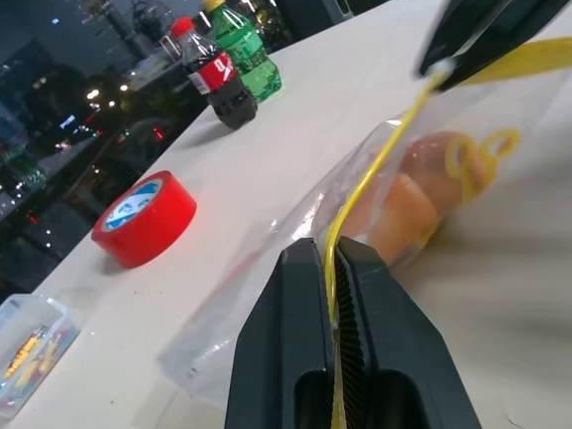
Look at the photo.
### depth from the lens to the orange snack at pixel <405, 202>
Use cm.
Approximately 16.7 cm.

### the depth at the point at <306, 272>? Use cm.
About 7.8 cm.

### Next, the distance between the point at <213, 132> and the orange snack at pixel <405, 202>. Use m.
About 0.483 m apart.

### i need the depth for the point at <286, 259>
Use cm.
That's 8.2 cm.

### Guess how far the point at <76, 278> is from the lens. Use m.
The point at <76, 278> sits about 0.466 m away.

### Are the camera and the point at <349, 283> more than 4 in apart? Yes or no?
No

